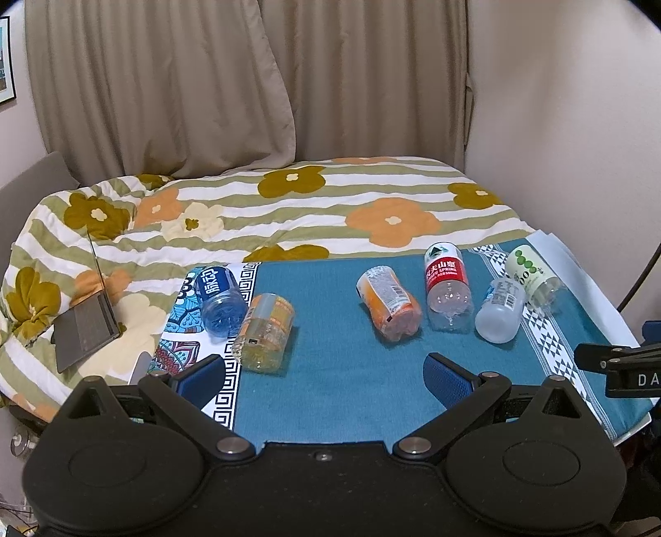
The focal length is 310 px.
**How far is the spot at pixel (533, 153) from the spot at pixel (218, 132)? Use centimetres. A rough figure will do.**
about 133 cm

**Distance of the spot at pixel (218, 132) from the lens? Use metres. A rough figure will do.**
about 1.24 m

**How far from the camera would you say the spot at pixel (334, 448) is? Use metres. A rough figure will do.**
about 0.06 m

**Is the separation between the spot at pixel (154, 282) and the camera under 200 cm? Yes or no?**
yes

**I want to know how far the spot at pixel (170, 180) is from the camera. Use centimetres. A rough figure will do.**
about 135 cm

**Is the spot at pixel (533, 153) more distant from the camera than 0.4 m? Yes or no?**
yes

